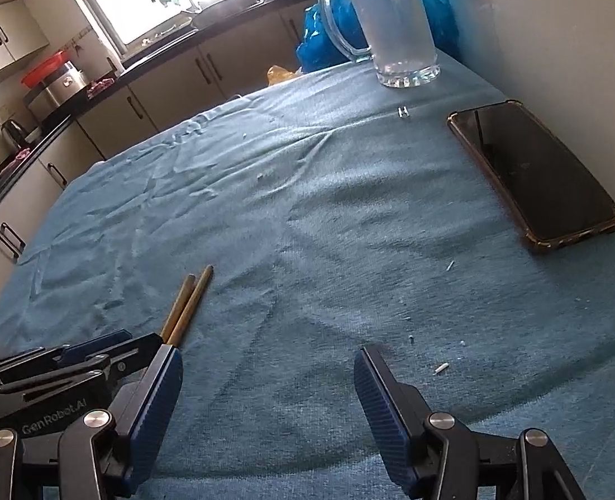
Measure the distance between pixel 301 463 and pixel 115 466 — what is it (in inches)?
4.01

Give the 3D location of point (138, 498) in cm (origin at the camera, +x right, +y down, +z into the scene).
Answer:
(-8.8, 13.6, 13.4)

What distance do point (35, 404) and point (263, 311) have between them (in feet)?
0.45

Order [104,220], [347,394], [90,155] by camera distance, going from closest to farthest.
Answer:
[347,394]
[104,220]
[90,155]

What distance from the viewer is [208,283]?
235 millimetres

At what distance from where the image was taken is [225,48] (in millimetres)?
1198

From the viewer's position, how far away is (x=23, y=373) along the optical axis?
14.2cm

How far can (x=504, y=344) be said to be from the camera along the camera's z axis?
0.14m

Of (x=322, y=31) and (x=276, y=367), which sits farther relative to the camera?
(x=322, y=31)

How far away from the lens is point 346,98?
14.51 inches

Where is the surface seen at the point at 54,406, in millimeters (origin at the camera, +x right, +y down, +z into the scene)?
(-98, 62, 98)

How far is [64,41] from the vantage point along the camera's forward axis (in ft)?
4.62

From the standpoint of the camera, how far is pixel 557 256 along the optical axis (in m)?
0.16

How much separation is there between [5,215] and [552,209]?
4.602ft

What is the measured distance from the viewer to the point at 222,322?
0.21 meters

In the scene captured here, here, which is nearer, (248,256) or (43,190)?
(248,256)

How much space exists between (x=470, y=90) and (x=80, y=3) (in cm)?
217.1

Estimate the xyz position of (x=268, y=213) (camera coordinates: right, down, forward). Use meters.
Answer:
(-0.030, -0.029, 0.266)

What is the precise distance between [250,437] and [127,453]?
0.338 ft

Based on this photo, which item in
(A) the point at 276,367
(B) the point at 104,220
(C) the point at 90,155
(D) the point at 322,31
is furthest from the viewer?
(C) the point at 90,155

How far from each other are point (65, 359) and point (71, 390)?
76 mm

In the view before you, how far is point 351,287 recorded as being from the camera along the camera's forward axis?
0.640 ft

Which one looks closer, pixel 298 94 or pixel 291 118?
pixel 291 118
